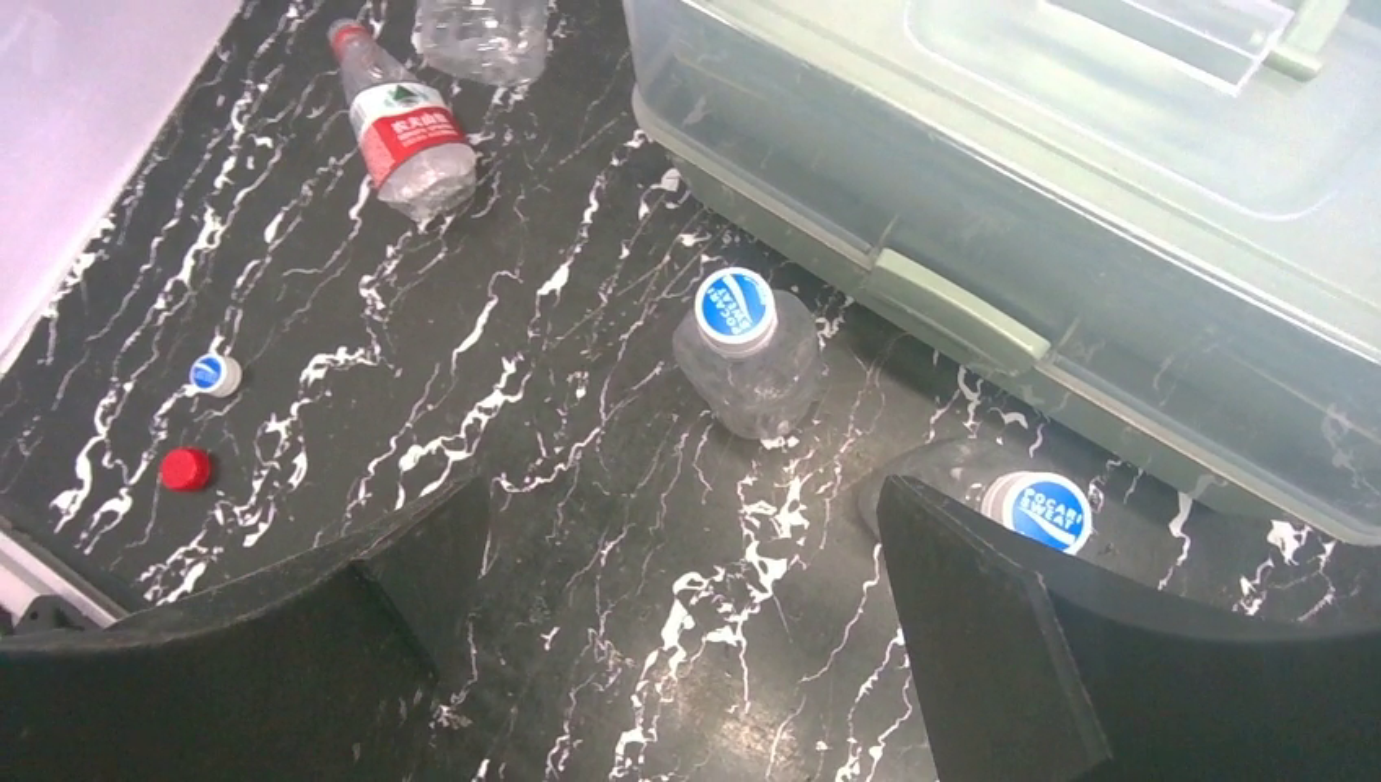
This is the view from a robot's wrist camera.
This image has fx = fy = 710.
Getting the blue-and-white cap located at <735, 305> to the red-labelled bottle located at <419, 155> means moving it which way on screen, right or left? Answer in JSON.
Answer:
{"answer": "left"}
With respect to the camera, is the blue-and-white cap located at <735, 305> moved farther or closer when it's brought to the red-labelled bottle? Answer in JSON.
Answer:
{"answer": "farther"}
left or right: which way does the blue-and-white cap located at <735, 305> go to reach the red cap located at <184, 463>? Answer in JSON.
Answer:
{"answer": "left"}
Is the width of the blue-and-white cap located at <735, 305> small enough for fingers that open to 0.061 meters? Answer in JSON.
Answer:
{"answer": true}
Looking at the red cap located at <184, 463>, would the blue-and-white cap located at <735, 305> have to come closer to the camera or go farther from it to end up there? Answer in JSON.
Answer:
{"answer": "farther"}
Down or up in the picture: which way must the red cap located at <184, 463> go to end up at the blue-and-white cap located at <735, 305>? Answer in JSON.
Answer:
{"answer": "up"}
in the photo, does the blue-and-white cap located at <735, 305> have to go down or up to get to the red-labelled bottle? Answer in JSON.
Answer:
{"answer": "up"}
